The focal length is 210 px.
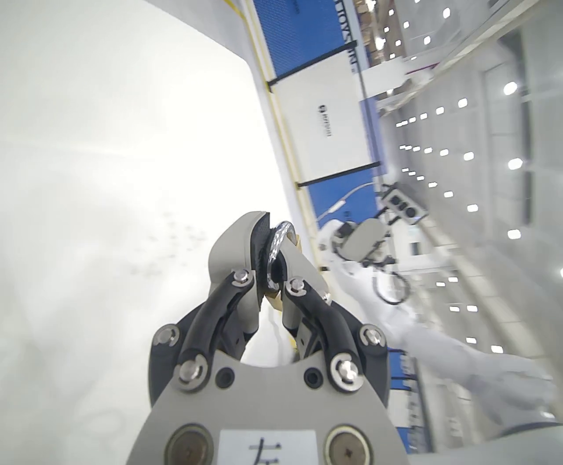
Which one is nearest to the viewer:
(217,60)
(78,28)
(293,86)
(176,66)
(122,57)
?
(78,28)

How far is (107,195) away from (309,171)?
3091mm

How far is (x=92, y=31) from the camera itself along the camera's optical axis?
198 mm

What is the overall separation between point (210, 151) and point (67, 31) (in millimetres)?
218

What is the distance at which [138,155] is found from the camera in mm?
240

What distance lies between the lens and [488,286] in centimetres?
418.0

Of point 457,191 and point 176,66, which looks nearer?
point 176,66

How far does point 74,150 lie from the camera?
18.0cm

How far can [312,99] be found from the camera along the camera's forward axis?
2.636 metres

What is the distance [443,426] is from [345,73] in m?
6.120

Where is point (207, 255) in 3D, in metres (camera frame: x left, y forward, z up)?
(0.102, 0.325, -0.034)

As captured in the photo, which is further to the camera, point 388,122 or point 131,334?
point 388,122

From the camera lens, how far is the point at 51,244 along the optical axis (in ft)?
0.517

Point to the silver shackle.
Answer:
[278, 238]

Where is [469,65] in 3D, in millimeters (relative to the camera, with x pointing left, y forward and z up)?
(-4187, 4009, 3570)

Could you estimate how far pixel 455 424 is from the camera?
348.3 cm

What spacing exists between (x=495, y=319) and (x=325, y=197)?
3.943 meters

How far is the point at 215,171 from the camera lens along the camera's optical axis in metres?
0.371
